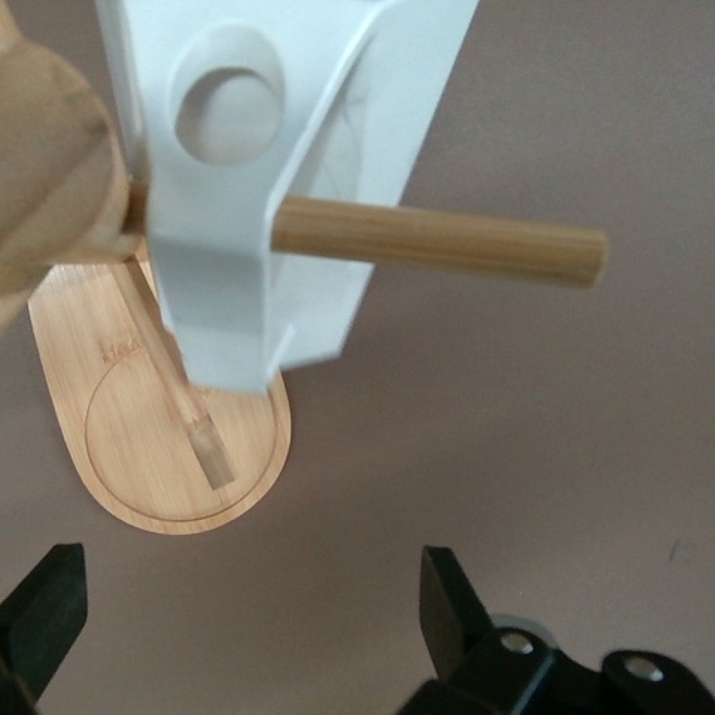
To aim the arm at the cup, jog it 0.2 inches to the right and 3.8 inches up.
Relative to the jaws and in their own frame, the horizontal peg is 1.4 inches to the right, 3.4 inches up and 2.7 inches back.
